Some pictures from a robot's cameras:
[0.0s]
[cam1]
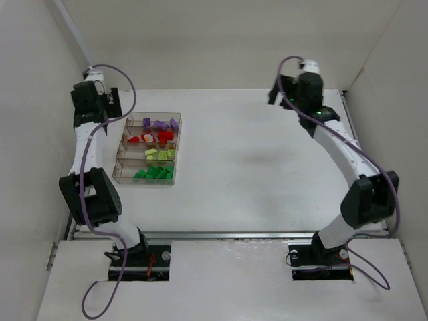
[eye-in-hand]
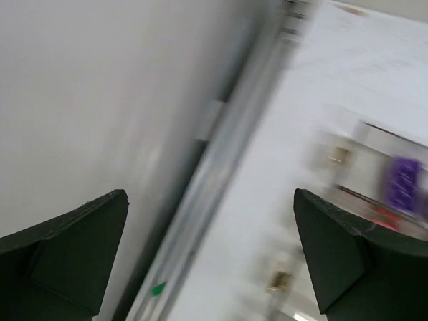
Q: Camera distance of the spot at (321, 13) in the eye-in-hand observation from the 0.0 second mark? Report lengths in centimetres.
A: approximately 42.2 centimeters
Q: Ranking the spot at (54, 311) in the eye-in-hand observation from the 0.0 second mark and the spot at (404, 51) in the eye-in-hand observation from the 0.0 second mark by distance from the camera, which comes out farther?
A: the spot at (404, 51) in the eye-in-hand observation from the 0.0 second mark
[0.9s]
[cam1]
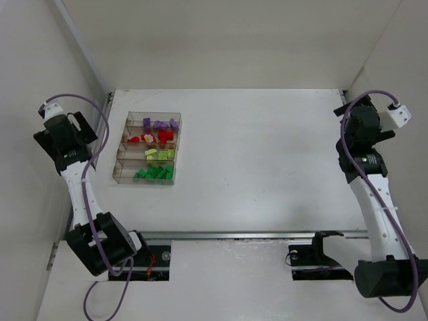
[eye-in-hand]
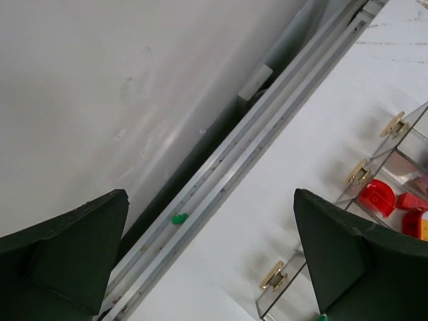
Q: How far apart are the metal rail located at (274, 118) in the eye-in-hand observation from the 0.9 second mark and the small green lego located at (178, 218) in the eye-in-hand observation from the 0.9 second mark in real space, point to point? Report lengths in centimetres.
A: approximately 19.7 centimeters
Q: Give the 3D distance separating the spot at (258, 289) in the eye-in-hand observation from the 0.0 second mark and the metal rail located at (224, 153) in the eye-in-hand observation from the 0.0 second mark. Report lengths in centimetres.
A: approximately 18.7 centimeters
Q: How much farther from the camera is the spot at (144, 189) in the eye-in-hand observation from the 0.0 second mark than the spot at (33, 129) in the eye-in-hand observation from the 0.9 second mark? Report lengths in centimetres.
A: 20.1 centimeters
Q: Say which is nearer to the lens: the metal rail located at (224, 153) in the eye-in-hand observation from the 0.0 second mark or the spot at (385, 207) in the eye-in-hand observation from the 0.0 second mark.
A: the spot at (385, 207) in the eye-in-hand observation from the 0.0 second mark
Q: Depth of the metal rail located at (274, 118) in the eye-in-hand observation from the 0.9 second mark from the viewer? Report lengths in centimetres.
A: approximately 40.4 centimeters
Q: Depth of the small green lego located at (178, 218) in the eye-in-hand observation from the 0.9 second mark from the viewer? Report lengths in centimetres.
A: approximately 38.7 centimeters
